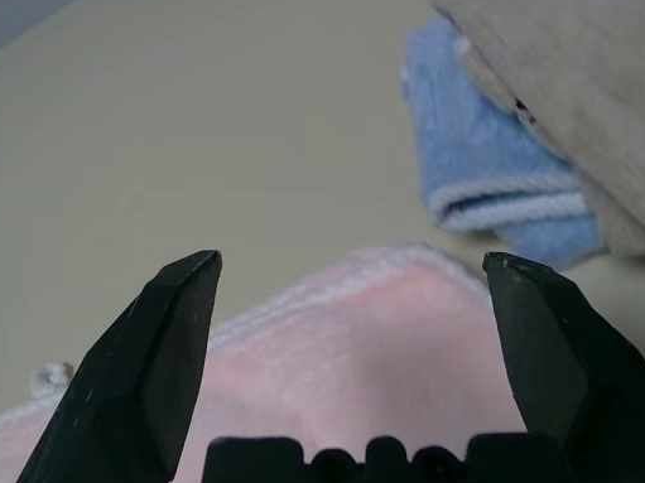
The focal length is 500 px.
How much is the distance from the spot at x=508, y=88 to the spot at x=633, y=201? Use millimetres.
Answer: 62 millimetres
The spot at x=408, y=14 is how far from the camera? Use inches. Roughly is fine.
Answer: 14 inches
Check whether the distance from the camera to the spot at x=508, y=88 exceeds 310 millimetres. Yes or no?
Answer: No
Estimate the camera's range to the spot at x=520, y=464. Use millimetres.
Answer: 64 millimetres
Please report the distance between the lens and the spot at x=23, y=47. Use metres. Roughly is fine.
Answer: 0.93 metres
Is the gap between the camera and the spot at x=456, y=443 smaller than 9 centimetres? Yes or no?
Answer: No
